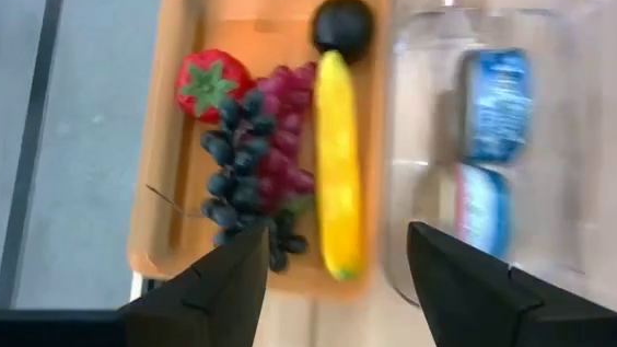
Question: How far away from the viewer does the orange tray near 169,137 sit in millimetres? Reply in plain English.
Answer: The camera sees the orange tray near 169,137 at a depth of 308 millimetres.

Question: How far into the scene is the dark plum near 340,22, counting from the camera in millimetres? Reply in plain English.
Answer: The distance from the camera to the dark plum near 340,22 is 281 millimetres.

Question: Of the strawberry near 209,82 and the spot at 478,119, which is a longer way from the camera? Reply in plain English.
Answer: From the camera's viewpoint, the farther of the strawberry near 209,82 and the spot at 478,119 is the strawberry near 209,82.

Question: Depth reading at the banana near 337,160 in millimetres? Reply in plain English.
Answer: Seen from the camera, the banana near 337,160 lies at a depth of 279 millimetres.

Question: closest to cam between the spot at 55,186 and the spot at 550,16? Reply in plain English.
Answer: Of the spot at 55,186 and the spot at 550,16, the one in front from the camera's view is the spot at 550,16.

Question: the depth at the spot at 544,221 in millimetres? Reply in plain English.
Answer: Measured from the camera, the spot at 544,221 is 286 millimetres away.

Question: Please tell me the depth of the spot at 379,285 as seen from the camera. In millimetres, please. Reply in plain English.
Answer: The z-distance from the camera to the spot at 379,285 is 301 millimetres.

